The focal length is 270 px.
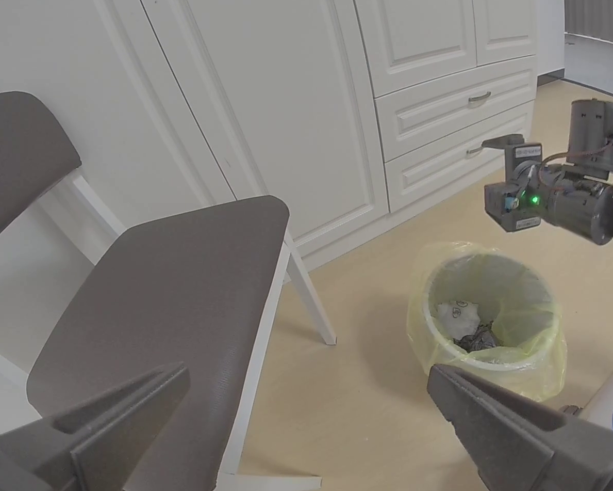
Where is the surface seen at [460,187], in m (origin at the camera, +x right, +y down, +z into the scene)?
(0.577, -0.213, 0.899)

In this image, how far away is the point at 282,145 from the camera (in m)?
0.57

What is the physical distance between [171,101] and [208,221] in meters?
0.26

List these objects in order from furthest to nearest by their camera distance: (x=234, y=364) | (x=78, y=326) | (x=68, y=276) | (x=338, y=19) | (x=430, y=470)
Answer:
(x=68, y=276) → (x=338, y=19) → (x=430, y=470) → (x=78, y=326) → (x=234, y=364)

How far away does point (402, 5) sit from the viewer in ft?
1.51

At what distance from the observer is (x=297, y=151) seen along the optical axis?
595mm

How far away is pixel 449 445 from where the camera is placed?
1.355 ft

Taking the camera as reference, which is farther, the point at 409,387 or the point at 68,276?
the point at 68,276

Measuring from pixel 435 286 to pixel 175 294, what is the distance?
410 millimetres

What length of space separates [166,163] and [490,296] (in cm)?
70.4

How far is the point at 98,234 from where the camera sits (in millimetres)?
516

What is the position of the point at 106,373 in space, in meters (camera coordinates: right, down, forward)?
(-0.219, 0.142, 0.235)

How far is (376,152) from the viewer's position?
0.68m

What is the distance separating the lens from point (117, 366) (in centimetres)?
23.8

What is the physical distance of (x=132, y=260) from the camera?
38.1 cm

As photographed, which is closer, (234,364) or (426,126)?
(234,364)

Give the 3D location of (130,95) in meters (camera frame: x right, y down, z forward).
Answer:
(-0.328, -0.275, 0.395)

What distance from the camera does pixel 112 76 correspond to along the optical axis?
36.1 centimetres

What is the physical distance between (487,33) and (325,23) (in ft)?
1.79

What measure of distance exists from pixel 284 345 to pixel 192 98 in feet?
2.04

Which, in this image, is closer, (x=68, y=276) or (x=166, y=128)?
(x=166, y=128)

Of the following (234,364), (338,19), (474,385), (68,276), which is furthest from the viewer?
(68,276)

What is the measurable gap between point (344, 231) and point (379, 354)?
0.37m
